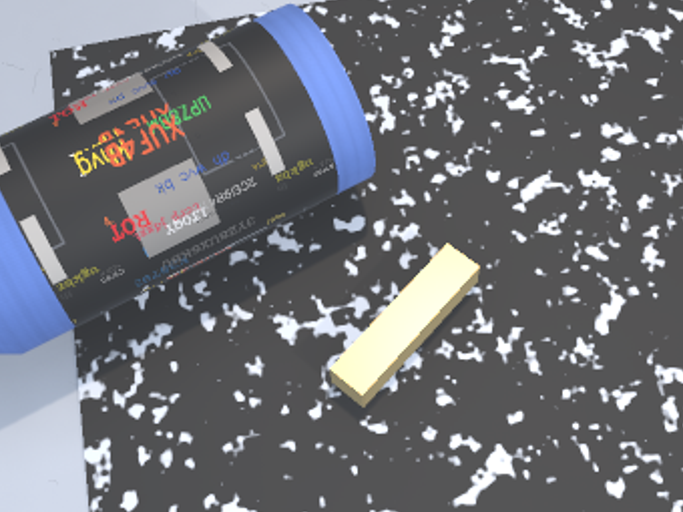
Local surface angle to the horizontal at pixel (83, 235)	46°
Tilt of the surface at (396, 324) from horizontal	0°
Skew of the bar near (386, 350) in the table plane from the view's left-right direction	48°
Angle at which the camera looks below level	62°
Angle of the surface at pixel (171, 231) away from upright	23°
